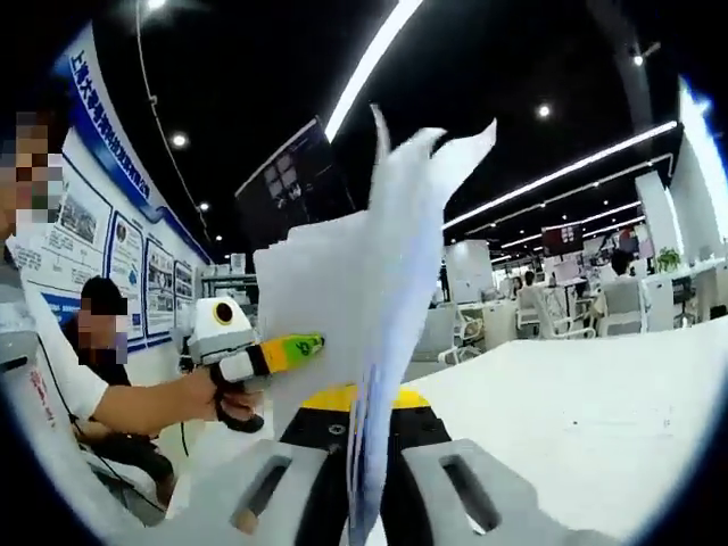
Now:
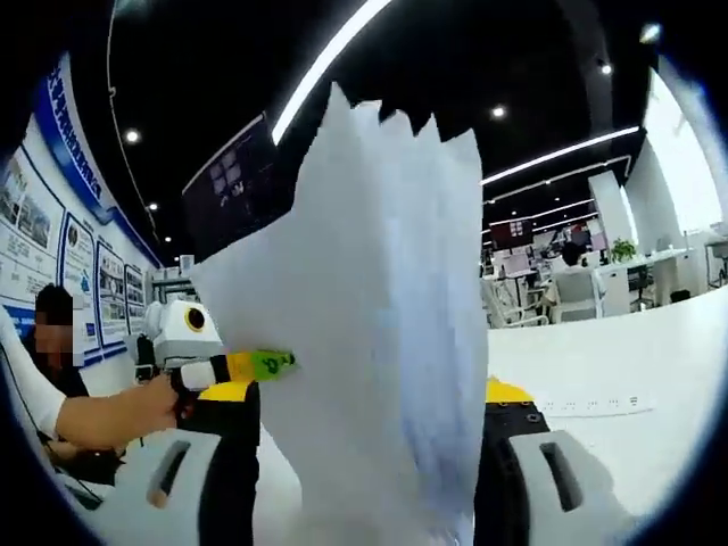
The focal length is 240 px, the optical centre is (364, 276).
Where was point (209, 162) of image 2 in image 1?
[264, 165]
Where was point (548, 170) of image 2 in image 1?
[596, 171]
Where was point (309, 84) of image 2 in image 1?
[357, 87]
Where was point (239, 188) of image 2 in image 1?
[296, 191]
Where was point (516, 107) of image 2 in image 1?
[559, 105]
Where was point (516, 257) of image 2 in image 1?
[567, 264]
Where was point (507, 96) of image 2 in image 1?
[551, 93]
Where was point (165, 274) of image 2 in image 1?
[215, 271]
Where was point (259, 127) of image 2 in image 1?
[314, 131]
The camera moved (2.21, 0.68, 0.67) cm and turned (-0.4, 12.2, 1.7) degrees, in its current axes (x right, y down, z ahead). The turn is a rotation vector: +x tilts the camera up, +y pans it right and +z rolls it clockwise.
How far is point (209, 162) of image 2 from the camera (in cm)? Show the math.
In image 1: (264, 165)
Lens distortion: too large to triangulate
Depth ≈ 69.8 cm
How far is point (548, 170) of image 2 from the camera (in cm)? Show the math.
In image 1: (596, 171)
Lens distortion: too large to triangulate
Depth ≈ 350.6 cm
